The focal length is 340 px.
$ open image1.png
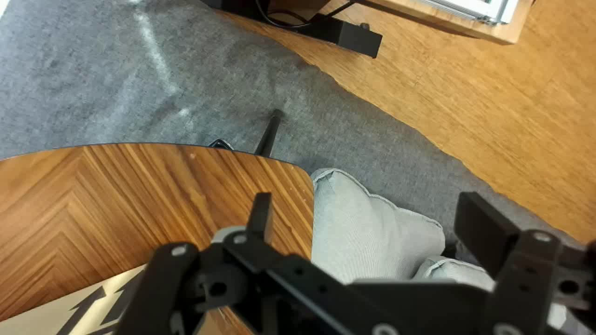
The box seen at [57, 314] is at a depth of 9.6 inches.
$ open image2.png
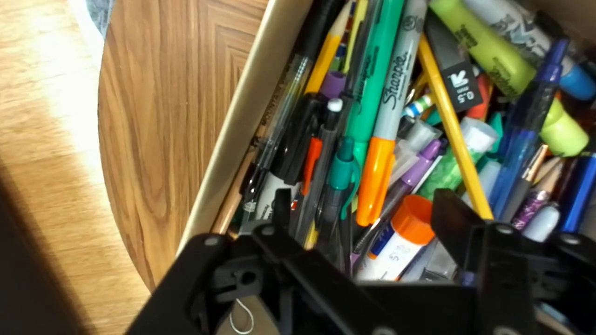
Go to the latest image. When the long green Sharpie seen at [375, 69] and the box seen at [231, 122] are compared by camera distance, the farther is the long green Sharpie.
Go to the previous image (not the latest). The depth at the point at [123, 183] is 10.2 inches.
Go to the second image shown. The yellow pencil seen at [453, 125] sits 7.0 inches from the camera.
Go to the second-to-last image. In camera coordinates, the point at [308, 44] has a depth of 48.1 inches.
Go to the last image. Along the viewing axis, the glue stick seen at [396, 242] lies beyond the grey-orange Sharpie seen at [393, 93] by 1.3 inches.
